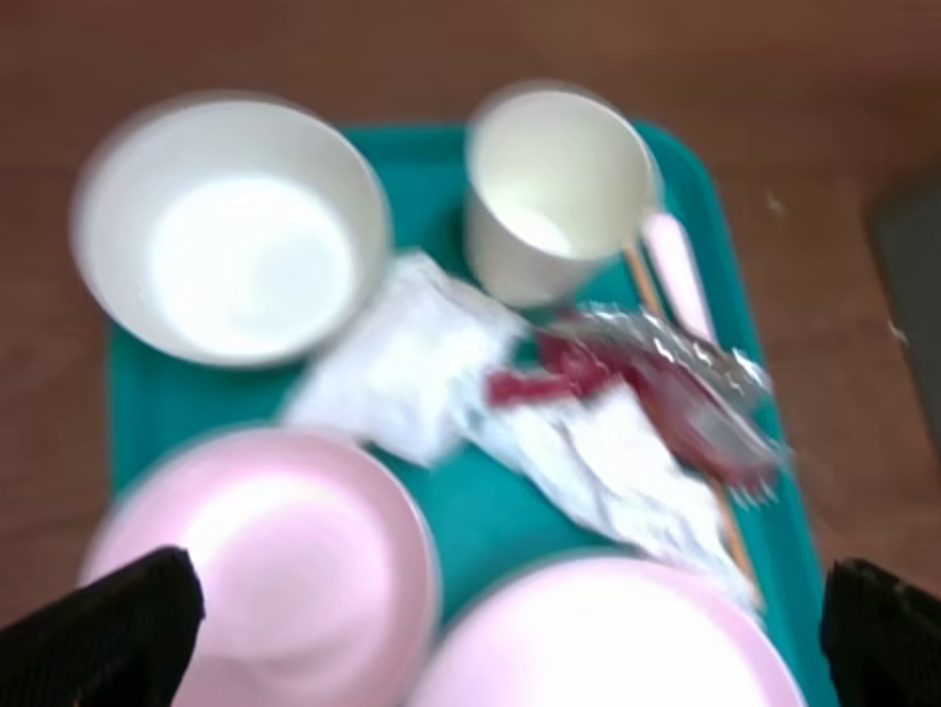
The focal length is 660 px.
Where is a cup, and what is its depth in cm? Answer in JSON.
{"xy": [562, 196], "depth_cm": 31.5}
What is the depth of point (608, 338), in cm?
29.4
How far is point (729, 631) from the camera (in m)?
0.30
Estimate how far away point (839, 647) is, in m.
0.09
